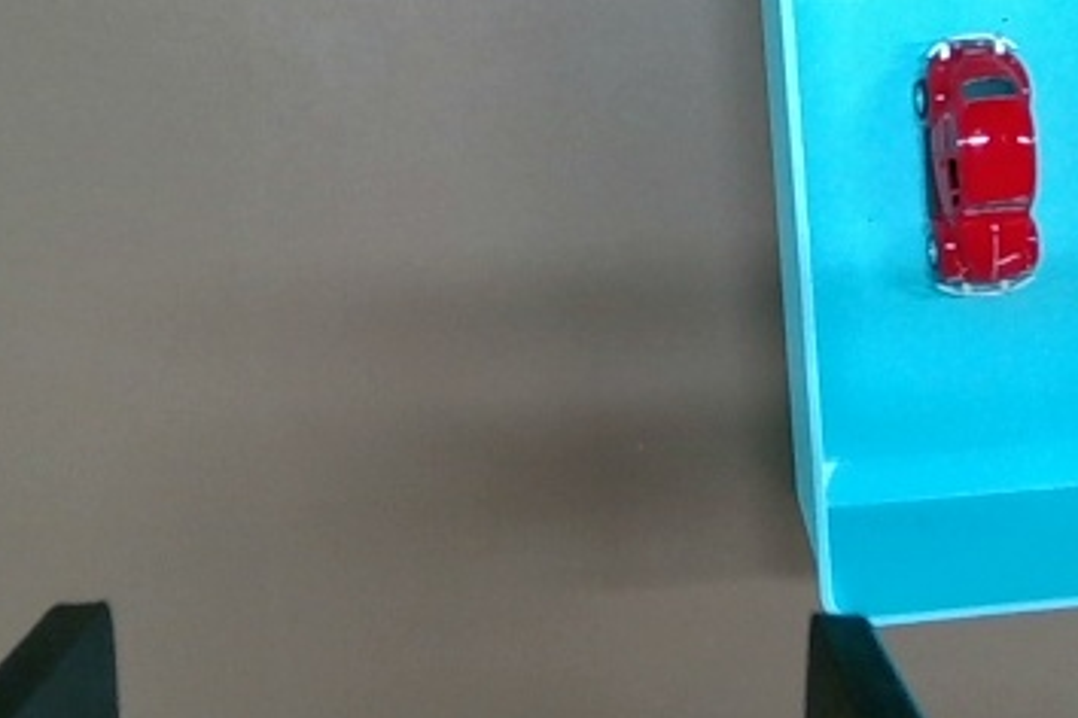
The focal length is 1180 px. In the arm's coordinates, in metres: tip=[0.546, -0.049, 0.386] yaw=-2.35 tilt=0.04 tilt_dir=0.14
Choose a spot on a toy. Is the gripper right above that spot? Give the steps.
Toy: pixel (972, 95)
Where the gripper would land: (546, 267)
Offset right in the image ~ 0.184 m
Offset up in the image ~ 0.077 m
Image right, in the arm's axes = (cos(yaw), sin(yaw)) = (cos(-2.35), sin(-2.35)) = (-0.703, -0.711)
Image up, in the arm's axes = (-sin(yaw), cos(yaw)) = (0.711, -0.703)
Move = offset right * image right + offset up * image up = 0.184 * (-0.703, -0.711) + 0.077 * (0.711, -0.703) = (-0.075, -0.185) m
Target = tip + move = (0.546, -0.049) + (-0.075, -0.185) = (0.471, -0.234) m
Distance to move = sqrt((-0.075)**2 + (-0.185)**2) = 0.200 m
Lined up (within 0.02 m)? 0.200 >= 0.02, so no
